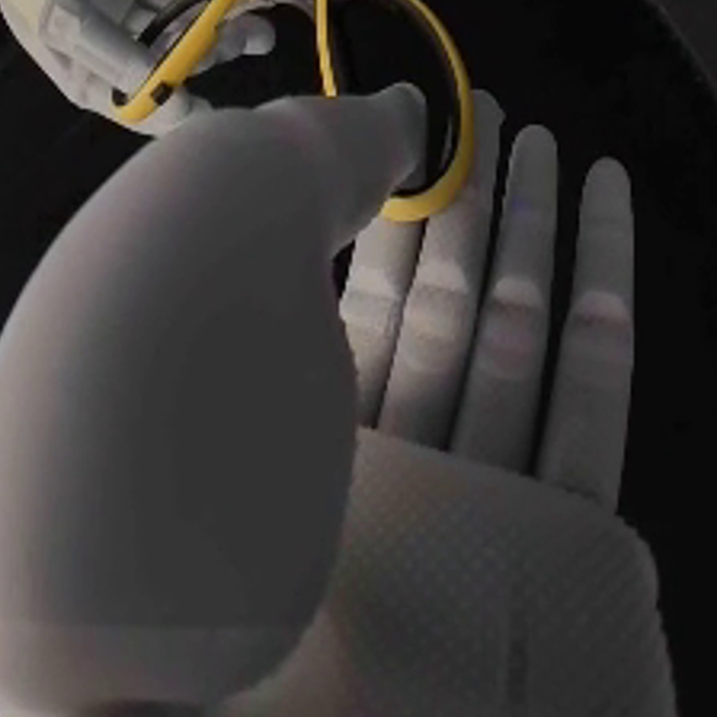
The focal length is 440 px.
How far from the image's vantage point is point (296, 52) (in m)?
0.506

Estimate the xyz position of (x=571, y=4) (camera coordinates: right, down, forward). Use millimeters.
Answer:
(273, -316, 420)

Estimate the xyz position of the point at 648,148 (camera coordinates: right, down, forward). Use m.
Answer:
(0.312, -0.153, 0.387)

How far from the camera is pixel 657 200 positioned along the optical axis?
382 millimetres

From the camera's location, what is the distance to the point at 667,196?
0.379 metres

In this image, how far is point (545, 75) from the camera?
1.388 ft

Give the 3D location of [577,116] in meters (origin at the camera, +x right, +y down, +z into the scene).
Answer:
(0.244, -0.191, 0.410)

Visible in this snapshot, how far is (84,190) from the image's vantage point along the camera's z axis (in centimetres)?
59.6

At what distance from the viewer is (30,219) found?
24.62 inches

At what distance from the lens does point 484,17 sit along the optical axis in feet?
1.470

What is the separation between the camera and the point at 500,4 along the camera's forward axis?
0.444m

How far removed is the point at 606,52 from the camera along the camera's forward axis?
405mm
